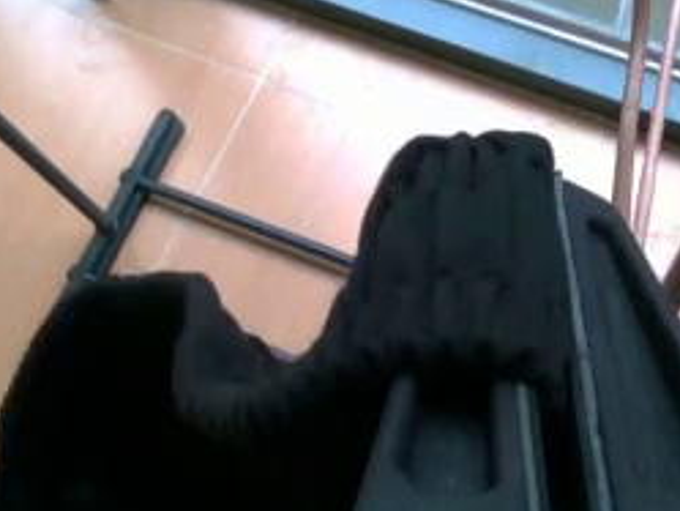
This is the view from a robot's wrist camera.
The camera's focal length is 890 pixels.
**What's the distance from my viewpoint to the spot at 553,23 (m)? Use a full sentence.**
Seen from the camera, the spot at 553,23 lies at a depth of 1.29 meters.

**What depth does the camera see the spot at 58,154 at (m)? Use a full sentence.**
The depth of the spot at 58,154 is 1.40 meters.

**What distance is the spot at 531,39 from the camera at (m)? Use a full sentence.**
Relative to the camera, the spot at 531,39 sits at a depth of 1.29 meters.

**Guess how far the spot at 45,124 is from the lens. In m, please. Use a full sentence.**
The range from the camera to the spot at 45,124 is 1.42 meters.

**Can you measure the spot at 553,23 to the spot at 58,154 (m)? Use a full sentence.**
The 3D distance between the spot at 553,23 and the spot at 58,154 comes to 0.77 meters.

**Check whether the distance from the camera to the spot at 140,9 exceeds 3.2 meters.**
No.

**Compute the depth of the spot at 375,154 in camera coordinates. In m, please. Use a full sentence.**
From the lens, the spot at 375,154 is about 1.32 meters away.

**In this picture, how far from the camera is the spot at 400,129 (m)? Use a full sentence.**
The photo places the spot at 400,129 at a depth of 1.33 meters.

